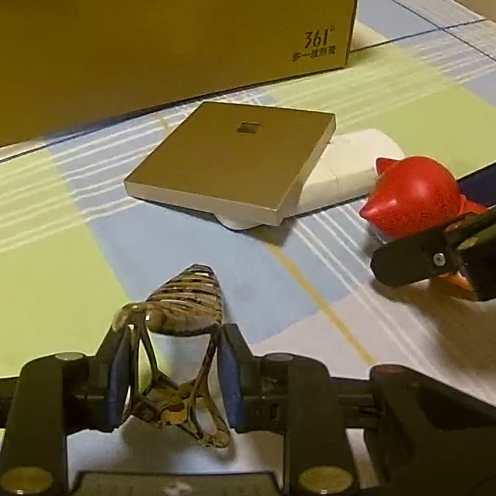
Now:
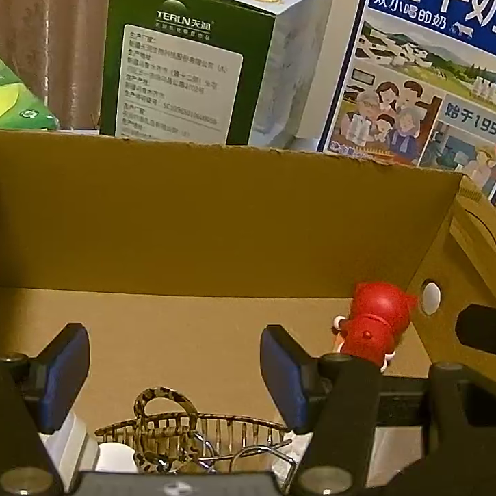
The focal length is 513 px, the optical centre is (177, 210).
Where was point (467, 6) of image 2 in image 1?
out of view
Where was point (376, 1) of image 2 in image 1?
out of view
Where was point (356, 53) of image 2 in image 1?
out of view
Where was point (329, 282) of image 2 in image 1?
out of view
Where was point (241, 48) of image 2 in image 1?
out of view
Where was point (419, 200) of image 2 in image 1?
out of view
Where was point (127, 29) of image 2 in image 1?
out of view
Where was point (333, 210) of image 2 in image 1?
out of view
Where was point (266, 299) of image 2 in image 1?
out of view
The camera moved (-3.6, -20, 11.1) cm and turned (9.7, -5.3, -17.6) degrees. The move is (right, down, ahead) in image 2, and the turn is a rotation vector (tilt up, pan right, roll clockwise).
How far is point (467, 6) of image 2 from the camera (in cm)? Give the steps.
In image 1: out of view, so can't triangulate
Depth by eye ≈ 42.9 cm
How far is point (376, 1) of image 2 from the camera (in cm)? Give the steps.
In image 1: out of view, so can't triangulate
Depth by eye ≈ 47.2 cm
